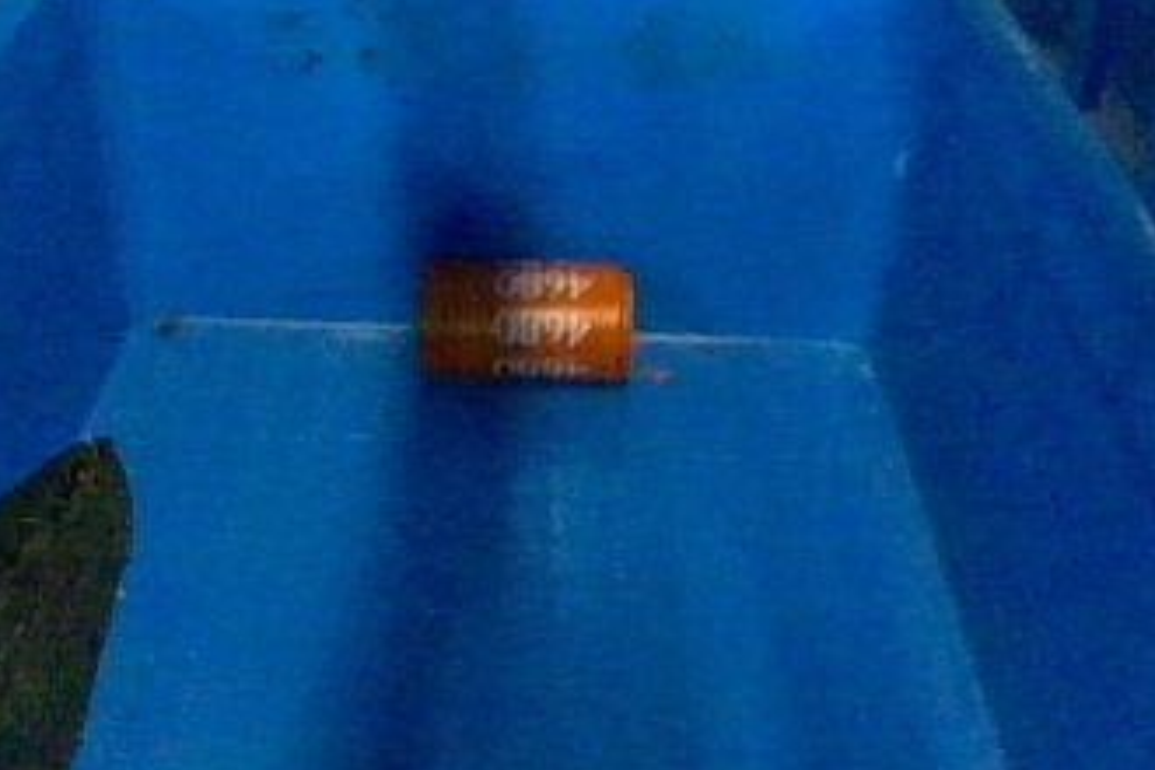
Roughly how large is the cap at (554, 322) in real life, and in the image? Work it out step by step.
Real size ≈ 7.9 cm
Opposite edges: (418, 322), (635, 322)
Size in the image = 635 - 418 = 217 px
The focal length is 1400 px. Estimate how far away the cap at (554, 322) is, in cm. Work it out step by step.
Distance = focal length × real size / size in the image = 1400 × 7.9 / 217 = 51.0 cm
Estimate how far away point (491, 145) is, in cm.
51.7
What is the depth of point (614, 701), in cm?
41.0
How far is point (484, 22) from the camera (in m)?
0.495
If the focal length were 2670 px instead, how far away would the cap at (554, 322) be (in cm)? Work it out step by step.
Distance = focal length × real size / size in the image = 2670 × 7.9 / 217 = 97.2 cm
